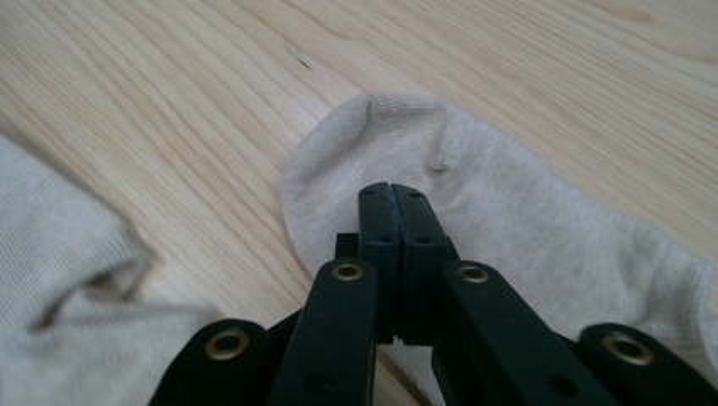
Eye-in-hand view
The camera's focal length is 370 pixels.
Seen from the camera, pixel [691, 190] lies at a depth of 12.2 cm.
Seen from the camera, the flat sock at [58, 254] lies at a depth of 11.0 cm.
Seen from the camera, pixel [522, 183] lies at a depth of 11.9 cm.
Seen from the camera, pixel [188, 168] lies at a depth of 12.2 cm.
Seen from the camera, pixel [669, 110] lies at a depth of 13.5 cm.
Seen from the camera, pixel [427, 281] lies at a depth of 7.5 cm.
